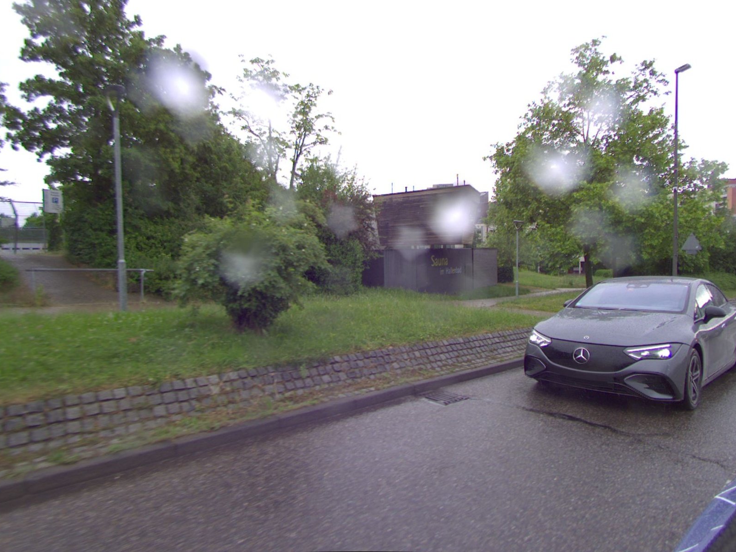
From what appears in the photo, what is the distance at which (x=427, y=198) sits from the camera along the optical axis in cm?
3072

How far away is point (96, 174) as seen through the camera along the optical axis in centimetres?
1498

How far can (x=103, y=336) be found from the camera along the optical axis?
5.20 meters

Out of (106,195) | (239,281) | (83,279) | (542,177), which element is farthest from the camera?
(542,177)

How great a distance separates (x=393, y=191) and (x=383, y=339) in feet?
91.0

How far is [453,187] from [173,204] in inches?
726

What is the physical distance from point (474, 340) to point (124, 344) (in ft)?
17.5

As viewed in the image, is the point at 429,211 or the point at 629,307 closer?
the point at 629,307

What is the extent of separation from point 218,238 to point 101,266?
1072 centimetres

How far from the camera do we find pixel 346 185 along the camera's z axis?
22557 millimetres

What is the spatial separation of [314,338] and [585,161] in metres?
26.8

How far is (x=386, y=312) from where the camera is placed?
879 centimetres

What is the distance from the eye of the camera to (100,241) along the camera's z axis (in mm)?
14568

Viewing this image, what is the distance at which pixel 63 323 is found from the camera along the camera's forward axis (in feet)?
18.6

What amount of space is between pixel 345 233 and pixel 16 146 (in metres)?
12.1

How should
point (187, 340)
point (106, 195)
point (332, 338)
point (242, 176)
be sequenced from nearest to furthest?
point (187, 340), point (332, 338), point (106, 195), point (242, 176)

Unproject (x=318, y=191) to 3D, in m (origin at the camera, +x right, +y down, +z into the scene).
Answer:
(-2.59, -4.21, 23.61)

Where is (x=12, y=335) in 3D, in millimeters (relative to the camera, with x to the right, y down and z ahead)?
(-3873, 625, 4937)

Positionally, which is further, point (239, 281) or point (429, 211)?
point (429, 211)

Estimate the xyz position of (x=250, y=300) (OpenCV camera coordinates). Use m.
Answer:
(-1.55, 0.31, 5.99)

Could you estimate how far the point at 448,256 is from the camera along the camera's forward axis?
33.6 metres

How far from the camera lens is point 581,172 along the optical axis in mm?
25523

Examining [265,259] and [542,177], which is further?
[542,177]
